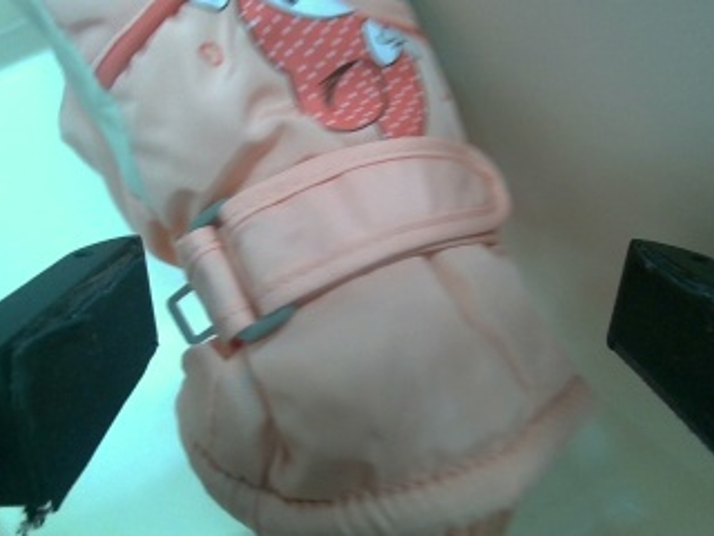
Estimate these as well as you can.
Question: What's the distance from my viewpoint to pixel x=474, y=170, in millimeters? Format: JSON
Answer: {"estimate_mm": 105}

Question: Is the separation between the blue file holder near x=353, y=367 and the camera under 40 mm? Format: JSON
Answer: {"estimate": null}

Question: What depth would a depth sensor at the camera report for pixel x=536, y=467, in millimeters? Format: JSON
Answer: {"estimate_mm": 91}

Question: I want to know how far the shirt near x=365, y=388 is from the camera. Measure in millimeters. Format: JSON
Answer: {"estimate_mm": null}

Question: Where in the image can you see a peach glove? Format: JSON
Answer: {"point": [358, 300]}

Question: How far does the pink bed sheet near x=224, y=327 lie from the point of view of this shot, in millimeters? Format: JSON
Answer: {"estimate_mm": null}

